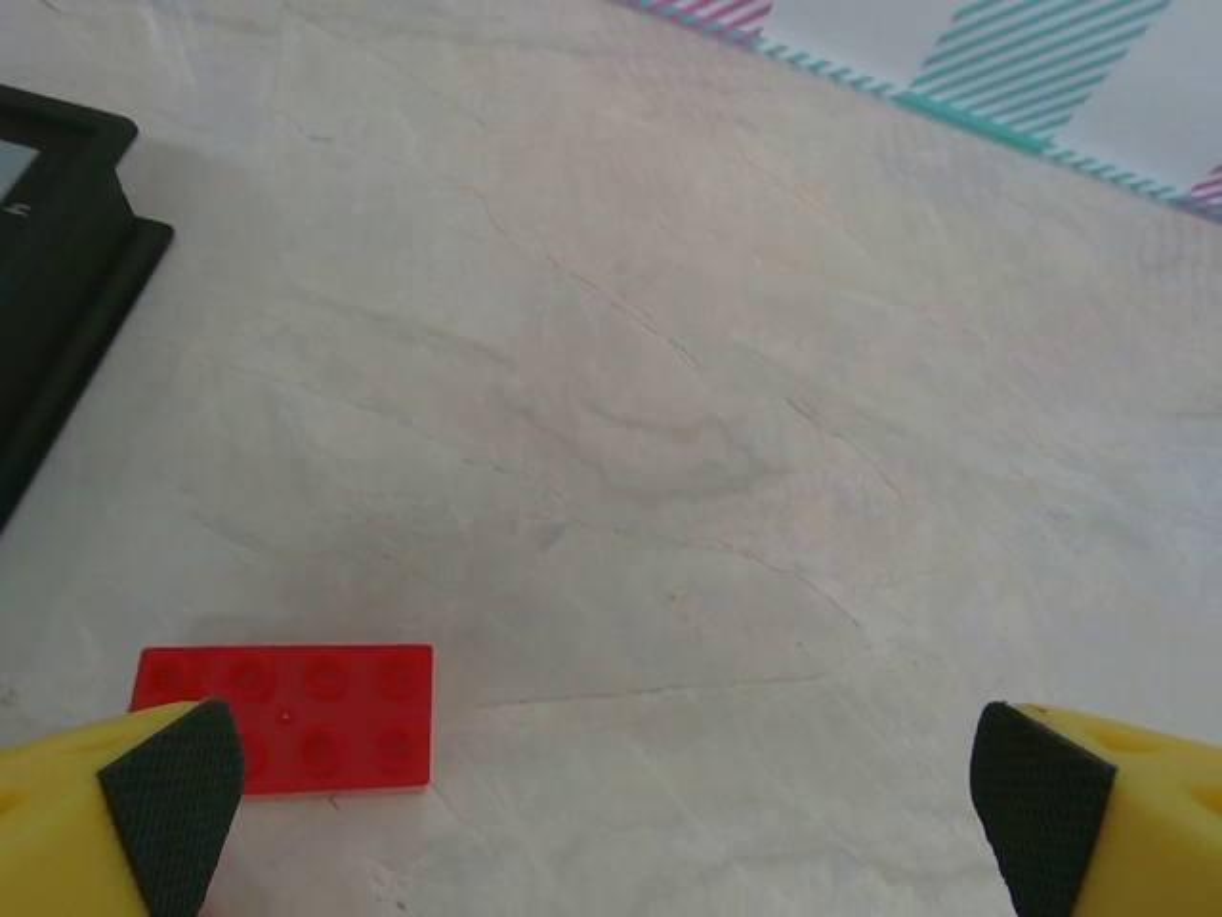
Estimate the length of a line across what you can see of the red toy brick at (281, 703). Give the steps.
True size ≈ 3.1 cm
Endpoints: (281, 645), (282, 792)
Size in pixels = √((282 - 281)² + (792 - 645)²) = 147 px
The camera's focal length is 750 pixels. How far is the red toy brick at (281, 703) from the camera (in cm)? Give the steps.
Distance from the camera = focal length × true size / size in pixels = 750 × 3.1 / 147 = 15.8 cm
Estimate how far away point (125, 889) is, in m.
0.072
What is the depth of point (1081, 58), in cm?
36.6
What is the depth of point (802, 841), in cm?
19.5
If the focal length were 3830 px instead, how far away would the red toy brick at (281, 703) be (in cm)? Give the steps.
Distance from the camera = focal length × true size / size in pixels = 3830 × 3.1 / 147 = 80.8 cm
